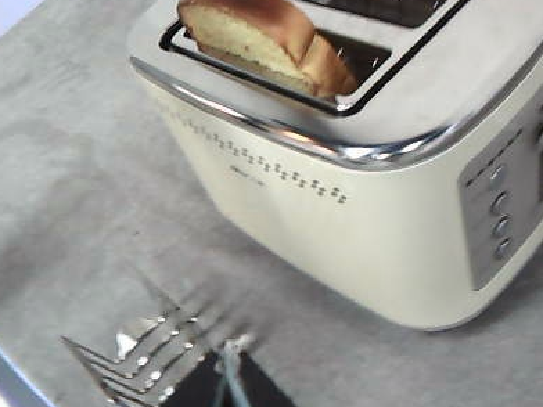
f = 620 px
(1) Tell me the along-axis distance from the gripper's tips to the toaster at <407, 190>. Report lengths in meters. Answer in a sentence.
Solution: Looking down the gripper's axis, the fingertips are behind the toaster at <407, 190> by 0.162 m.
(2) How far do the arm's fingertips sit from the bread at <244, 24> (meters)? Answer in a sentence.
Solution: Right now, the bread at <244, 24> is 0.215 m from the gripper tips.
(3) distance left right from fingers to the toaster at <407, 190> (meters)? Answer in a sentence.
Solution: Centering the tool tip on the toaster at <407, 190> calls for a sideways translation of 0.080 m right.
